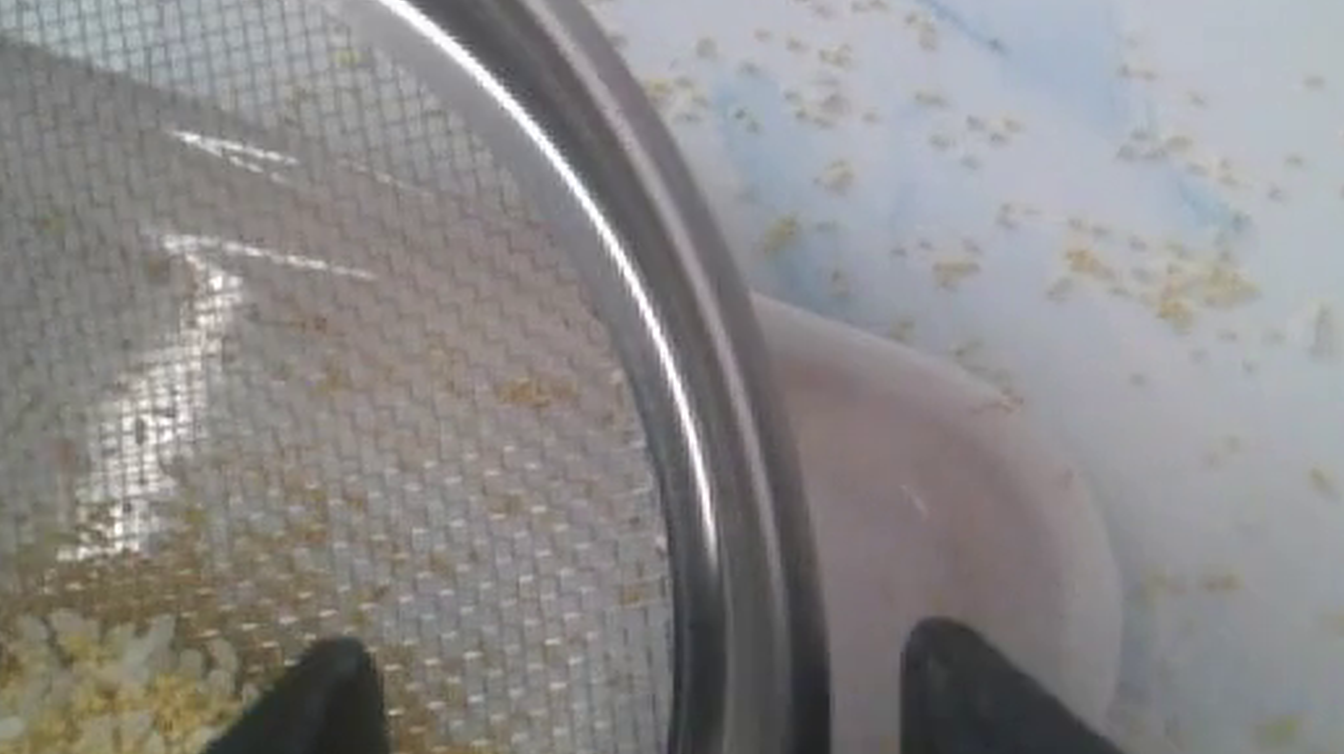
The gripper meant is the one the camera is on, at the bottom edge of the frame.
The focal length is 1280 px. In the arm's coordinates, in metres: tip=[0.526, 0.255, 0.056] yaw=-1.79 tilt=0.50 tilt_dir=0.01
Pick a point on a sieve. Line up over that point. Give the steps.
Sieve: pixel (262, 285)
Spot straight below the gripper: (657, 709)
Offset right in the image ≈ -0.051 m
Offset up in the image ≈ 0.052 m
Image right, in the arm's axes = (cos(yaw), sin(yaw)) = (cos(-1.79), sin(-1.79)) = (-0.217, -0.976)
Image up, in the arm's axes = (-sin(yaw), cos(yaw)) = (0.976, -0.217)
Move = offset right × image right + offset up × image up = -0.051 × (-0.217, -0.976) + 0.052 × (0.976, -0.217) = (0.062, 0.038) m
Target = tip + move = (0.526, 0.255) + (0.062, 0.038) = (0.588, 0.293) m
Length of the move = √(0.062² + 0.038²) = 0.073 m
Lined up already (within 0.02 m)? 0.073 ≥ 0.02, so no
